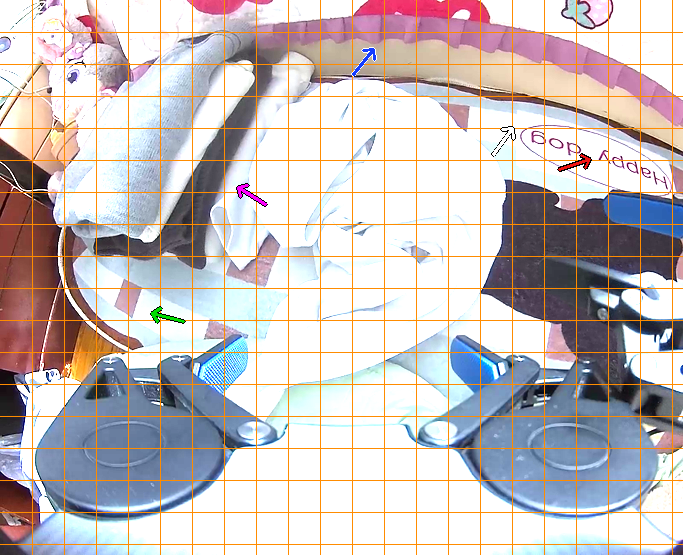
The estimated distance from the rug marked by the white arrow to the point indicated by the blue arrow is 234 millimeters.
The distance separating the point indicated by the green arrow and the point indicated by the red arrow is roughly 688 millimeters.
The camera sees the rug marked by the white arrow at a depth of 376 millimeters.
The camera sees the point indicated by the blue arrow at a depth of 395 millimeters.
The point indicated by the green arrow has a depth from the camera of 438 millimeters.
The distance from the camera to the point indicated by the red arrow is 325 millimeters.
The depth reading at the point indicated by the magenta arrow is 398 millimeters.
